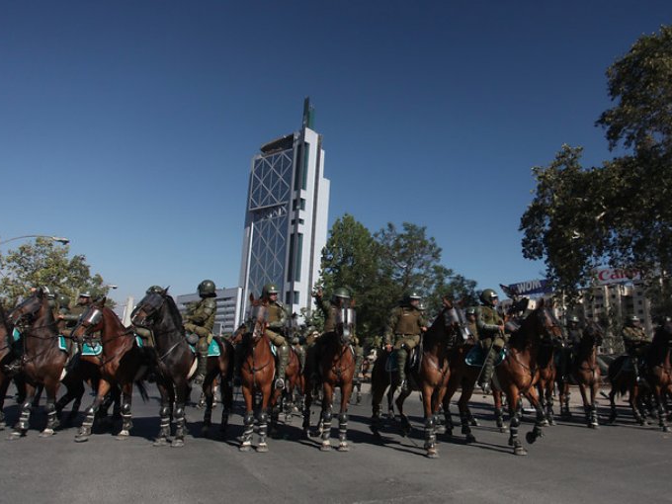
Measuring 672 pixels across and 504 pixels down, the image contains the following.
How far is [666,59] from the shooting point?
60.7 feet

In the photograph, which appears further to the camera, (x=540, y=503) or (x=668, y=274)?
(x=668, y=274)

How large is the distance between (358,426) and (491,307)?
4905mm

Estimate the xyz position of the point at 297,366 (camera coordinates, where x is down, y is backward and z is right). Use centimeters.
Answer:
(302, -1279, -99)

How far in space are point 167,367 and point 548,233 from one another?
19761 mm

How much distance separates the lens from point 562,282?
23.8 metres

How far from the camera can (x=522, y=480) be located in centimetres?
712

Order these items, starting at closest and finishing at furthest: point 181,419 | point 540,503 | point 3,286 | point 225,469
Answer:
point 540,503 < point 225,469 < point 181,419 < point 3,286

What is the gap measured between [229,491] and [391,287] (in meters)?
32.9

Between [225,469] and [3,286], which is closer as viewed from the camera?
[225,469]

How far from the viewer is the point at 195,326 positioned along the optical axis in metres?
10.6

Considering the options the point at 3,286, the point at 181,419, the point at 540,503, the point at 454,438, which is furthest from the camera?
the point at 3,286

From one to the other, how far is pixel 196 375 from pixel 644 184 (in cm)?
1997

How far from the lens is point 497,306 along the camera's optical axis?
12495mm

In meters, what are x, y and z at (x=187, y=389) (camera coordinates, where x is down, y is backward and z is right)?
(2.84, -10.08, -3.05)

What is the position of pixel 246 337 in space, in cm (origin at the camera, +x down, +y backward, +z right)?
(170, -964, -176)

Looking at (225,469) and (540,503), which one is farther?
(225,469)

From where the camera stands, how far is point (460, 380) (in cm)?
1080

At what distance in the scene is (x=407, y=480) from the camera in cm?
706

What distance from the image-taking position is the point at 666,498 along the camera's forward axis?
6.20 meters

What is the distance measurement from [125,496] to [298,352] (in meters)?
7.40

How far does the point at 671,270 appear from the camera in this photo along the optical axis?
79.8 feet

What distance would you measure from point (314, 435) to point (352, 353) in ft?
8.58
